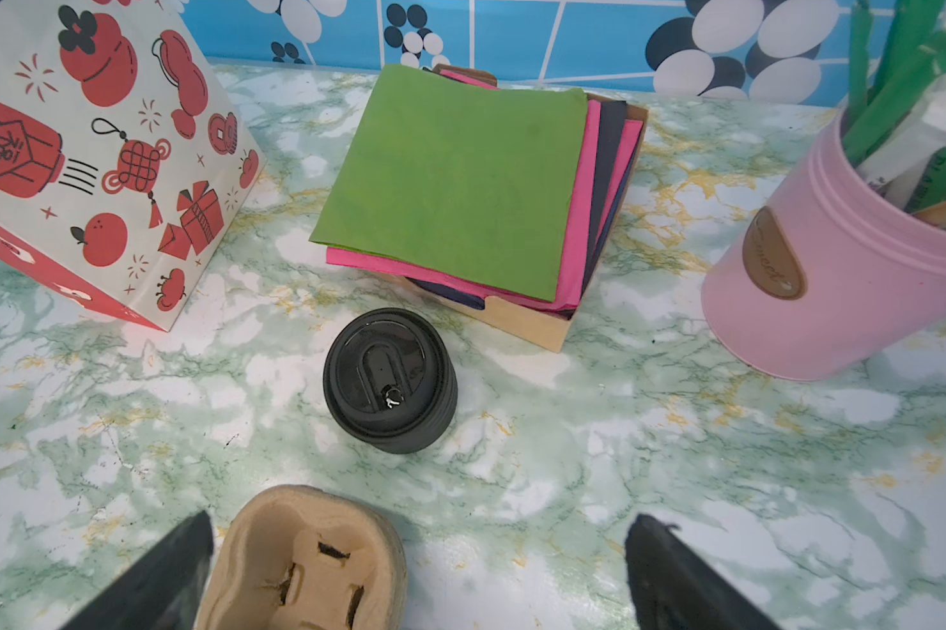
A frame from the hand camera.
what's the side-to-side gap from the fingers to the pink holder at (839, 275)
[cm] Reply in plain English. 22.5 centimetres to the right to line up with the pink holder.
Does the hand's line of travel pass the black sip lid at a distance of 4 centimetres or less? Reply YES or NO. NO.
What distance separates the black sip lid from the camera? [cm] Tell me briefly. About 28.1 centimetres.
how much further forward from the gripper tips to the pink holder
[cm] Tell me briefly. I'd say 14.1 centimetres.
